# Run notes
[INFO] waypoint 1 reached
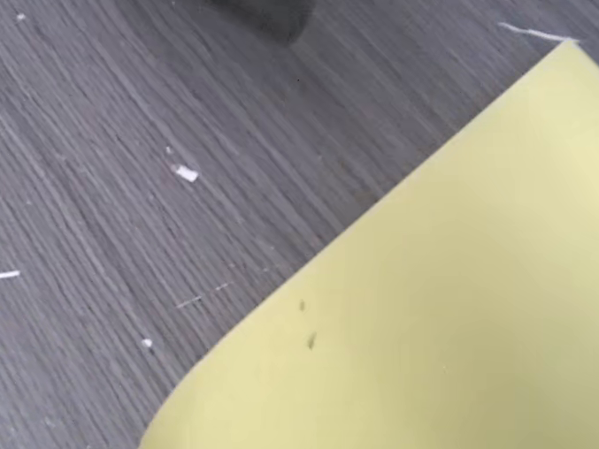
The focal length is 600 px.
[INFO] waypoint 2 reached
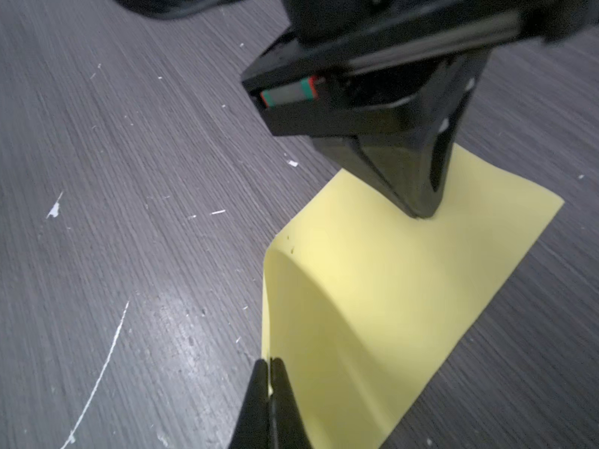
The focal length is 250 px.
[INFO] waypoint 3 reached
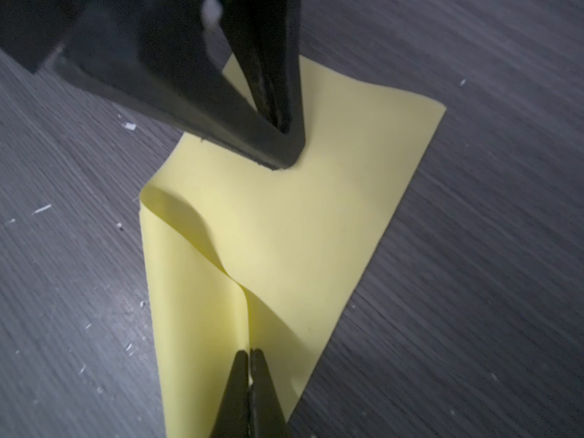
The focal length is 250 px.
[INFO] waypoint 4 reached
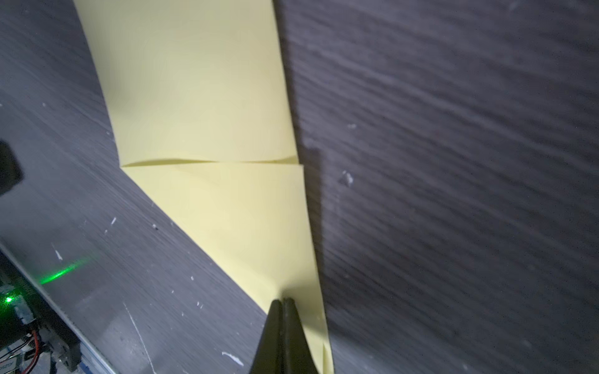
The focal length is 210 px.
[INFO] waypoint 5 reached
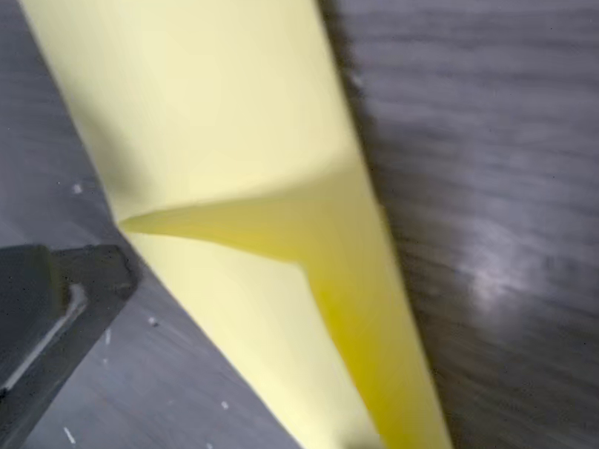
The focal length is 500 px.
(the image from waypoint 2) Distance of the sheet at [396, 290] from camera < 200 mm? Yes
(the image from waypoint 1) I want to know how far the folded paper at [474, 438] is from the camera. 151 mm
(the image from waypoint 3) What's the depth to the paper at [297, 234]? 105 mm
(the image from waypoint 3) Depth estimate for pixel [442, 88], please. 120 mm
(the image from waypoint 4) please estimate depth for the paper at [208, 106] 77 mm
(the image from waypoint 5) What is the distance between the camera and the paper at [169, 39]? 92 mm
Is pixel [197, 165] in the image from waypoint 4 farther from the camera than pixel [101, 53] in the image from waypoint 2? No
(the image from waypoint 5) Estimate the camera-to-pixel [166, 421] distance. 184 mm
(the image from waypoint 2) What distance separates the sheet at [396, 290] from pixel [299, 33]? 117 mm
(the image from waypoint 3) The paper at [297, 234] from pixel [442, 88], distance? 89 mm
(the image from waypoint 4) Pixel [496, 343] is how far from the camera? 65 mm
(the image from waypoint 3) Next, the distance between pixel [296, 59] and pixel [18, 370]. 164 mm
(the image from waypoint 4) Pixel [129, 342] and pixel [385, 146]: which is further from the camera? Pixel [129, 342]
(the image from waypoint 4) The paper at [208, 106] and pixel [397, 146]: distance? 65 mm
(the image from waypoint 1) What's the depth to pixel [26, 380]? 131 mm
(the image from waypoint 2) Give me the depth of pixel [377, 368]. 127 mm
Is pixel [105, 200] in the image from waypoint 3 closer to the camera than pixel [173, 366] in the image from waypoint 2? Yes
